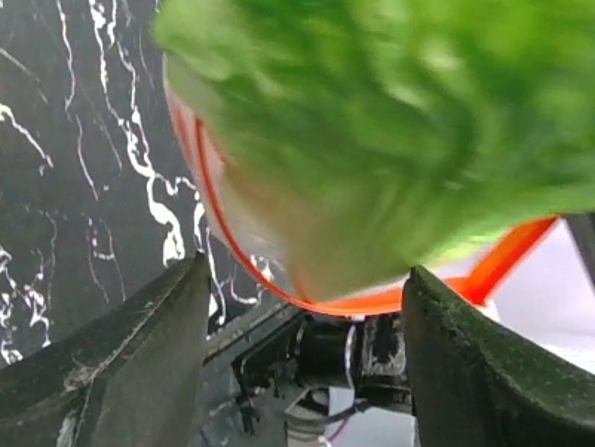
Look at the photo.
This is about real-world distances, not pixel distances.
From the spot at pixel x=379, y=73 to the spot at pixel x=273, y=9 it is 22 mm.
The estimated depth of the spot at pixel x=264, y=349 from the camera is 558 mm.
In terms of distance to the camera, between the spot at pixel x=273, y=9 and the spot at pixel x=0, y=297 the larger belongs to the spot at pixel x=0, y=297.
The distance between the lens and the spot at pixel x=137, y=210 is 444 mm.
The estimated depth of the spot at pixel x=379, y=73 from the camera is 113 mm.
